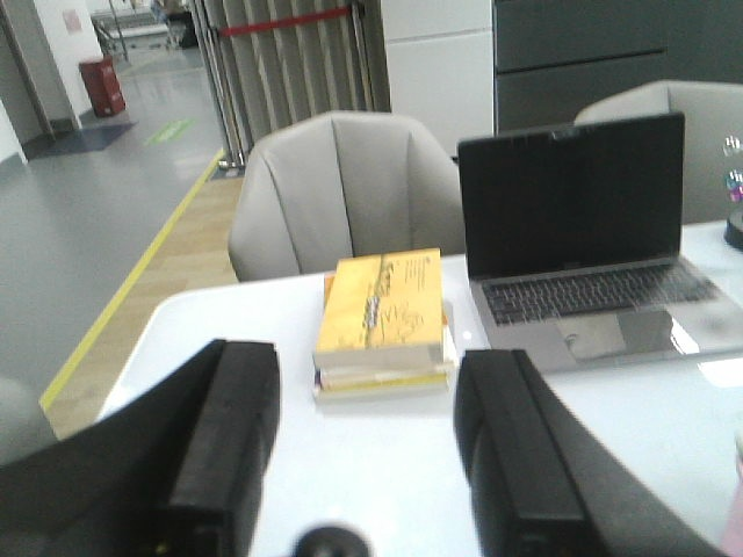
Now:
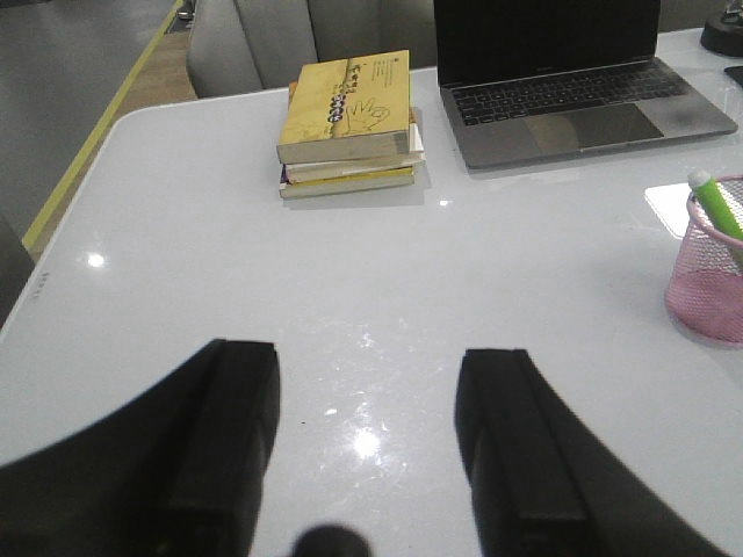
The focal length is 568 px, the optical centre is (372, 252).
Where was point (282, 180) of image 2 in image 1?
[316, 382]
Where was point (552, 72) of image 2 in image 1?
[579, 268]
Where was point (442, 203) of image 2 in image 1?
hidden
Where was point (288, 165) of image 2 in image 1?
[323, 369]
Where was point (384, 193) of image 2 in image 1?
[419, 401]
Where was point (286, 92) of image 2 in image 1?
[321, 280]
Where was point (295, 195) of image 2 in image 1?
[329, 399]
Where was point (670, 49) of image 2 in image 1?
[695, 245]
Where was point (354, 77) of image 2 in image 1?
[388, 277]
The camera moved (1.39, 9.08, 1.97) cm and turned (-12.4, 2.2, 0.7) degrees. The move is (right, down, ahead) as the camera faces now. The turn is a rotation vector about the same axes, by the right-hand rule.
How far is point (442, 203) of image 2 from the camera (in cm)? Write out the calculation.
Same point in image 1: hidden, so can't triangulate
Estimated depth ≈ 61.0 cm
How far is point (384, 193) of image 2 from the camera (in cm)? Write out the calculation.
Same point in image 1: (419, 401)
Lens distortion: small
Corrected for the turn = (419, 401) rotated by (12.4, -2.2, -0.7) degrees = (397, 274)
Disparity in y = 274 − 193 = 81 px
Pixels from centre = 274 − 252 = 22 px
Depth = (focal length × move down − pixels from centre × move ahead) ÷ disparity = (568 × 9.08 − 22 × 1.97) ÷ 81 = (5157.44 − 43.34) ÷ 81 = 5114.1 ÷ 81 = 63.1 cm
